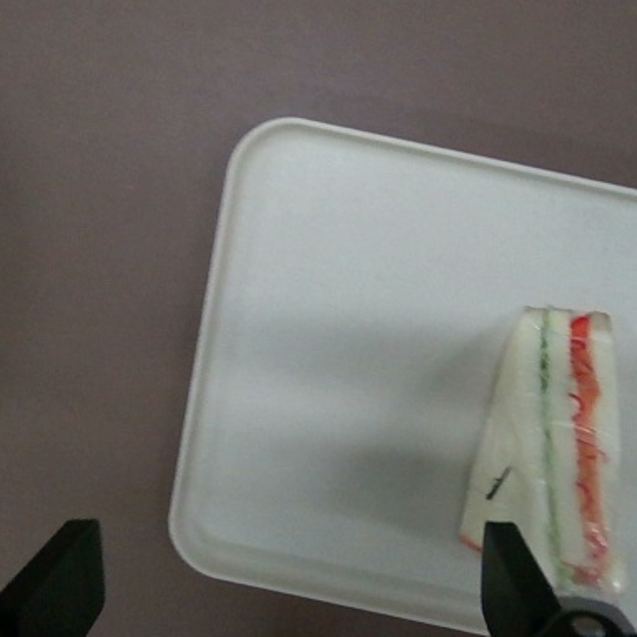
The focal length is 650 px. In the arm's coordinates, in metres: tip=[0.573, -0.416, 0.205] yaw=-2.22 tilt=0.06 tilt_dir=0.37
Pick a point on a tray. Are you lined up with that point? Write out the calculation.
Tray: pixel (356, 365)
Going straight down, the gripper lands at: (339, 368)
Offset right in the image ≈ 0.010 m
Offset up in the image ≈ 0.002 m
Image right, in the arm's axes = (cos(yaw), sin(yaw)) = (cos(-2.22), sin(-2.22)) = (-0.605, -0.797)
Image up, in the arm's axes = (-sin(yaw), cos(yaw)) = (0.797, -0.605)
Move = offset right × image right + offset up × image up = 0.010 × (-0.605, -0.797) + 0.002 × (0.797, -0.605) = (-0.004, -0.009) m
New position = tip + move = (0.573, -0.416) + (-0.004, -0.009) = (0.569, -0.425) m
Distance to move = √((-0.004)² + (-0.009)²) = 0.010 m
Lined up (within 0.02 m)? 0.010 < 0.02, so yes
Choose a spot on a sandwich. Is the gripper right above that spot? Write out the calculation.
Sandwich: pixel (556, 429)
Going straight down, the gripper lands at: (339, 368)
Offset right in the image ≈ 0.102 m
Offset up in the image ≈ -0.015 m
Image right, in the arm's axes = (cos(yaw), sin(yaw)) = (cos(-2.22), sin(-2.22)) = (-0.605, -0.797)
Image up, in the arm's axes = (-sin(yaw), cos(yaw)) = (0.797, -0.605)
Move = offset right × image right + offset up × image up = 0.102 × (-0.605, -0.797) + (-0.015) × (0.797, -0.605) = (-0.074, -0.072) m
New position = tip + move = (0.573, -0.416) + (-0.074, -0.072) = (0.499, -0.488) m
Distance to move = √((-0.074)² + (-0.072)²) = 0.103 m
Lined up (within 0.02 m)? 0.103 ≥ 0.02, so no
